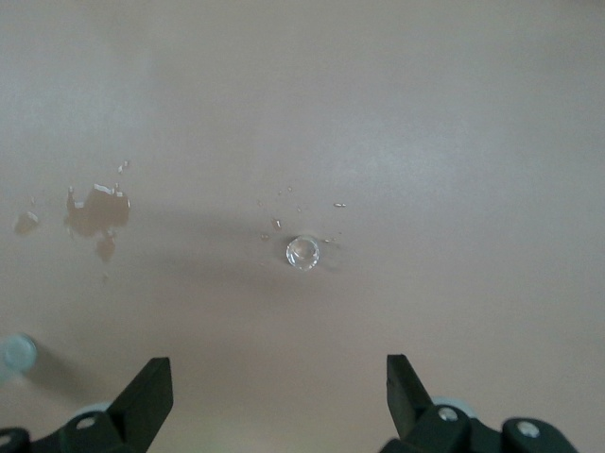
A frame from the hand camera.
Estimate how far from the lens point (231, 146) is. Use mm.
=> 629 mm.
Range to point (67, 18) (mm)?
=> 622 mm.
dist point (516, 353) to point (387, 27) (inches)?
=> 23.5 in.
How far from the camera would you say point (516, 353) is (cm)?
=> 63.5 cm.
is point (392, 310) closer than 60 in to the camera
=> Yes.
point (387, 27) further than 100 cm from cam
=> No.
